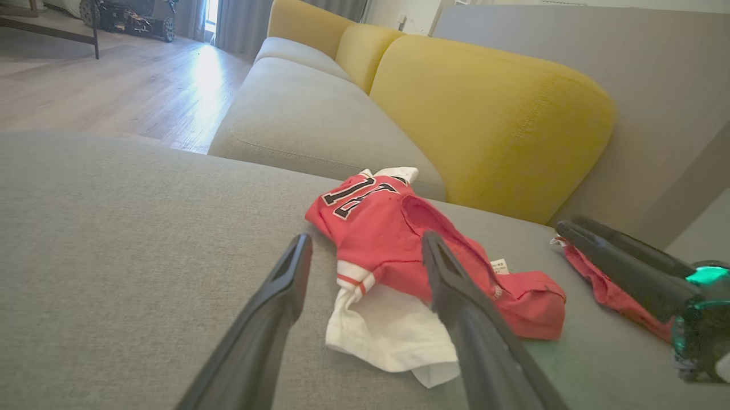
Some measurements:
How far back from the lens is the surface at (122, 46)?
Estimated at 74.7 inches.
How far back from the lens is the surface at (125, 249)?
Estimated at 8.1 inches.
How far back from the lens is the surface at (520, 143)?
Estimated at 24.6 inches.
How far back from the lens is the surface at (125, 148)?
Estimated at 12.9 inches.
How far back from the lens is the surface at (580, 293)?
Estimated at 14.7 inches.
